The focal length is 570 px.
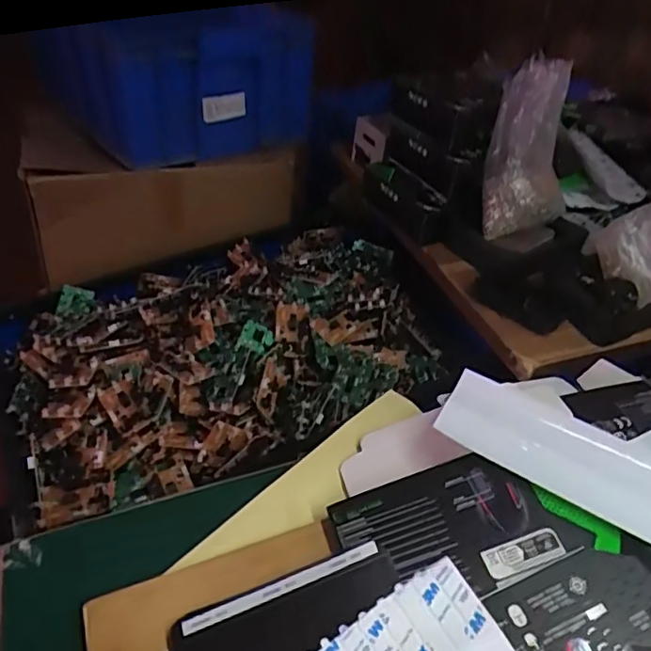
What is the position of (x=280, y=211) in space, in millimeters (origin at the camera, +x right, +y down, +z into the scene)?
(-89, -228, 1135)

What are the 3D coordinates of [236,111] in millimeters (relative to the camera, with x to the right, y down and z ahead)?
(-145, -349, 931)

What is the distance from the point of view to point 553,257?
0.761 m

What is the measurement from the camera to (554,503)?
1.422 feet

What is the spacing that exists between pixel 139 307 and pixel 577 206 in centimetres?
67.7

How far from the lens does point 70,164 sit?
80.2 centimetres

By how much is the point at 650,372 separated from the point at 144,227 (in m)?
0.831

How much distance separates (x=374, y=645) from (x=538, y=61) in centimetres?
68.0

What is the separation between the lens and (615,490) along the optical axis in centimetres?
44.6

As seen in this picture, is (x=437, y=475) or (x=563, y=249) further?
(x=563, y=249)

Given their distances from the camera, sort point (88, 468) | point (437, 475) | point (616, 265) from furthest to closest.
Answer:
point (616, 265) → point (88, 468) → point (437, 475)

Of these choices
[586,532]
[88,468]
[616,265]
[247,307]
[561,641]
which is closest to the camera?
[561,641]

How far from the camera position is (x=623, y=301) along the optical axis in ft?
2.224

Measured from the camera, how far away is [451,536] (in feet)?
1.402

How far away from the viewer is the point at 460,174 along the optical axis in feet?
2.628

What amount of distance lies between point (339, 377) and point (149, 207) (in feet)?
1.508

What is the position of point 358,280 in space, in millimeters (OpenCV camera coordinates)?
(53, -71, 904)

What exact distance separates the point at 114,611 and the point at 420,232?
604mm

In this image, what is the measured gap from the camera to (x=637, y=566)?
0.388 metres

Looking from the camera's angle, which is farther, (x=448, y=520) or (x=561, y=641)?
(x=448, y=520)

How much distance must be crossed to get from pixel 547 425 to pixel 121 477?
442mm

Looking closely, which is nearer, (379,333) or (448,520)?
(448,520)

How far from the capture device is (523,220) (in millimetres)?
764
